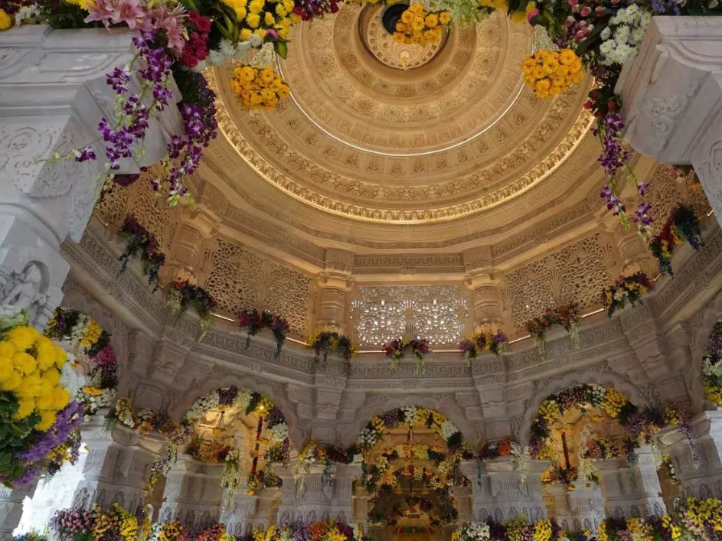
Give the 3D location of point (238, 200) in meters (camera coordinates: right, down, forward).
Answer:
(-2.28, -1.31, 8.59)

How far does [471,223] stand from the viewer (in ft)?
31.2

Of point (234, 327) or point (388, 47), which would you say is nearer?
point (234, 327)

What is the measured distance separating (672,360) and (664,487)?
3197 millimetres

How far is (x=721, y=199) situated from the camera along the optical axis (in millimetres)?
2564

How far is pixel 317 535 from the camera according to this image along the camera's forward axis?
7017 millimetres

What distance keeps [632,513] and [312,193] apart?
9436mm

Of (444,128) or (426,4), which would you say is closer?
(426,4)

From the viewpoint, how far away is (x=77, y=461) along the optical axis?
8.09 metres

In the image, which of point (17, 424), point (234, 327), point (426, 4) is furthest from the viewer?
point (234, 327)

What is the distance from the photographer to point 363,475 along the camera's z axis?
837 cm

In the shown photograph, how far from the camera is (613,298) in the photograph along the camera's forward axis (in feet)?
22.3

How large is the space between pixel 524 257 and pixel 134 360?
6.91m

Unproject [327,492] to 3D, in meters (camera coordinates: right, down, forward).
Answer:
(-0.55, 3.68, 7.52)

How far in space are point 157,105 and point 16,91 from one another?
29.1 inches

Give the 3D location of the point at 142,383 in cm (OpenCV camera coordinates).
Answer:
(-316, 165, 672)

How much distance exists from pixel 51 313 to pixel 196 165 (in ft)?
3.90

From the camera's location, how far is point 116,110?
242 centimetres

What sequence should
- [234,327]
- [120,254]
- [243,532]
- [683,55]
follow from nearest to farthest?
[683,55], [120,254], [234,327], [243,532]

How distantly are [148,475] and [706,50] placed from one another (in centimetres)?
769

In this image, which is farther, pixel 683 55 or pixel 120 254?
pixel 120 254

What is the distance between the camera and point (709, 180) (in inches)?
107

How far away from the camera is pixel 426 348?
8.26 meters
